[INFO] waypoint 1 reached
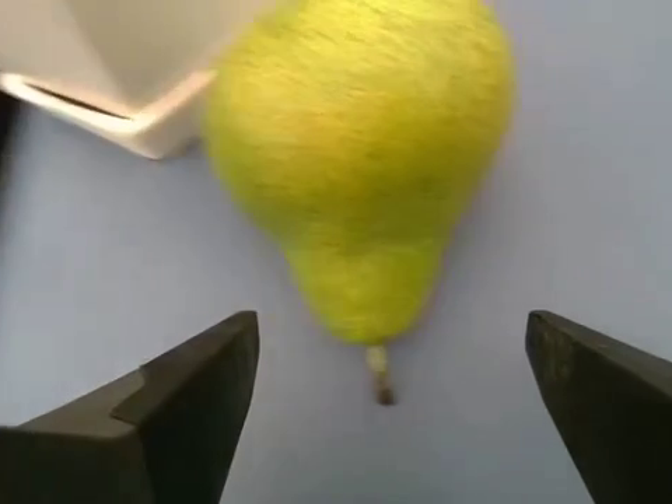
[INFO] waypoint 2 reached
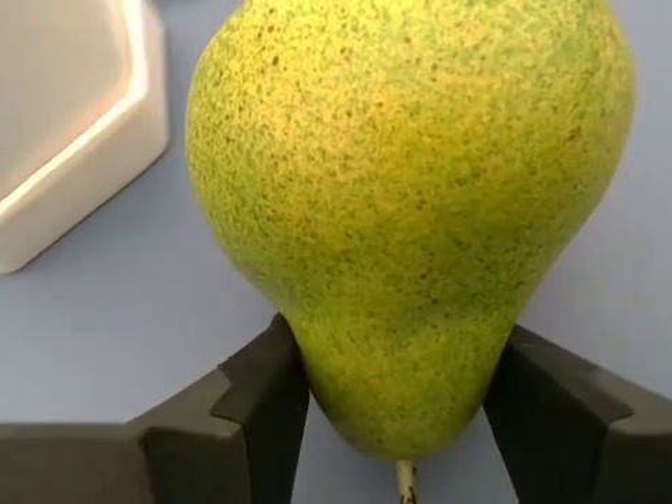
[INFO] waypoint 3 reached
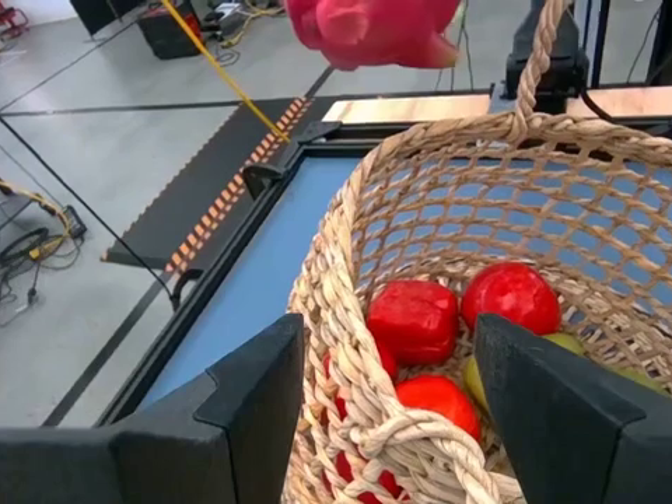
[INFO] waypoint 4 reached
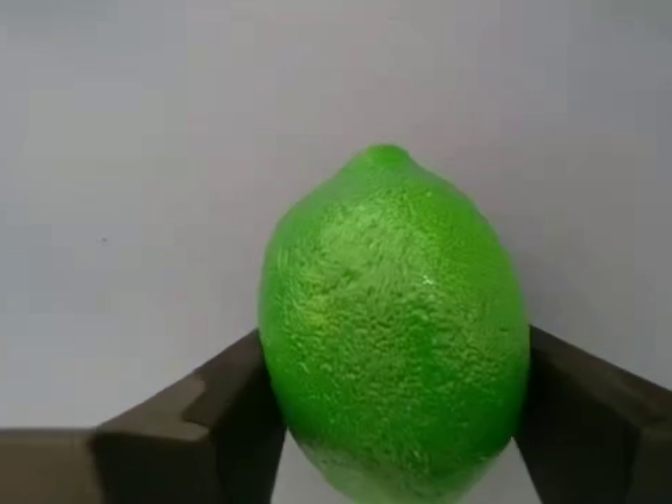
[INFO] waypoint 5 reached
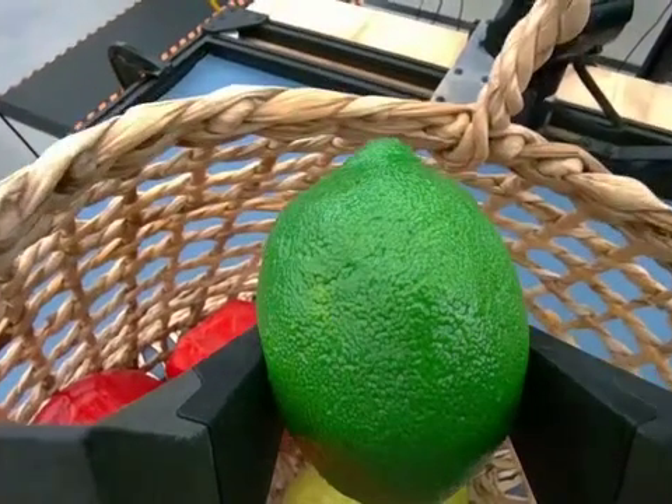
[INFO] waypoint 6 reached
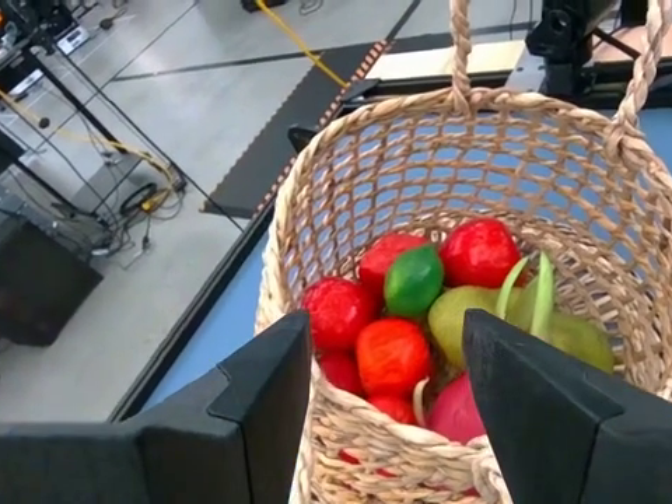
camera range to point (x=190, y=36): 472 cm
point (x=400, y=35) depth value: 283 cm
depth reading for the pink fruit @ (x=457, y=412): 30 cm
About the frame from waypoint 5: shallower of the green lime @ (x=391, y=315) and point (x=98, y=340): The green lime @ (x=391, y=315)
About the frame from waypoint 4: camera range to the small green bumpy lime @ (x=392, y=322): 7 cm
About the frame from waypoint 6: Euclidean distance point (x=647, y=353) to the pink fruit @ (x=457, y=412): 15 cm
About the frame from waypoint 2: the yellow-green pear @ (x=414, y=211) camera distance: 6 cm
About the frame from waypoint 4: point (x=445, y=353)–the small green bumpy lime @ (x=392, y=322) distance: 1 cm
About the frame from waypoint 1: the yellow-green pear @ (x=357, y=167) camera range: 10 cm
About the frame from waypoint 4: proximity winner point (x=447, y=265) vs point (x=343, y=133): Point (x=447, y=265)
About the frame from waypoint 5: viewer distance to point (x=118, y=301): 23 cm
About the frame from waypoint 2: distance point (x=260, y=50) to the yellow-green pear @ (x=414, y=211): 3 cm
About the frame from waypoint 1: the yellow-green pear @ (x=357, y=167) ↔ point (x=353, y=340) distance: 5 cm
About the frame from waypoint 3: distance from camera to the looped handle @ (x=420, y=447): 17 cm
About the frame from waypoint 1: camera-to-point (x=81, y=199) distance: 18 cm
